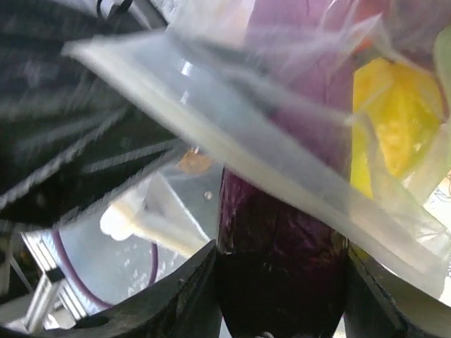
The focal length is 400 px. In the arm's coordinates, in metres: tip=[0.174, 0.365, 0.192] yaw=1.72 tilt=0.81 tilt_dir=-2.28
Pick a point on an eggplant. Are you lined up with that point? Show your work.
Eggplant: pixel (278, 316)
Spot straight below the gripper: (427, 161)
Error right in the image ≈ 0.020 m (as if seen from straight overhead; perspective puts the point's pixel left of the landing spot)
Error up in the image ≈ -0.006 m
Image right, in the arm's axes = (cos(yaw), sin(yaw)) = (cos(1.72), sin(1.72)) = (-0.149, 0.989)
Image up, in the arm's axes = (-sin(yaw), cos(yaw)) = (-0.989, -0.149)
Move = error right × image right + error up × image up = 0.020 × (-0.149, 0.989) + (-0.006) × (-0.989, -0.149) = (0.003, 0.021) m
New position = tip + move = (0.174, 0.365) + (0.003, 0.021) = (0.177, 0.386) m
Length of the move = √(0.003² + 0.021²) = 0.021 m
Lined up (within 0.02 m)? 0.021 ≥ 0.02, so no
